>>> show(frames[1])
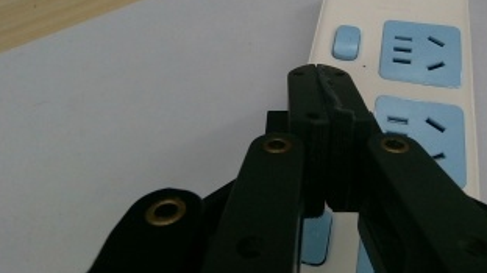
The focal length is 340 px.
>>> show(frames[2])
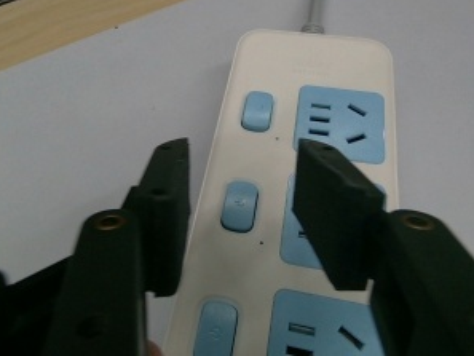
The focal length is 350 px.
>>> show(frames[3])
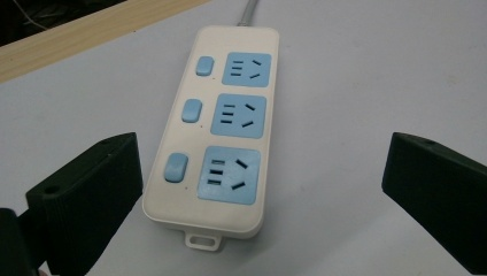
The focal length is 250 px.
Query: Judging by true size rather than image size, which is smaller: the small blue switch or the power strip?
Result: the small blue switch
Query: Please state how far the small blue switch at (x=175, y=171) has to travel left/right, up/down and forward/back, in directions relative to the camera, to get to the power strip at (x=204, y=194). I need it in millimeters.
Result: 19 mm right, then 12 mm down, then 6 mm back
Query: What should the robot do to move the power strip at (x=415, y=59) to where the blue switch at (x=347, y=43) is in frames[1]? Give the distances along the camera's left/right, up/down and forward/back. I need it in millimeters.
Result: 29 mm left, then 8 mm up, then 7 mm forward
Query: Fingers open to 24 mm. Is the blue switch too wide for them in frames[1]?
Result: no
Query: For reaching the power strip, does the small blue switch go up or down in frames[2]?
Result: down
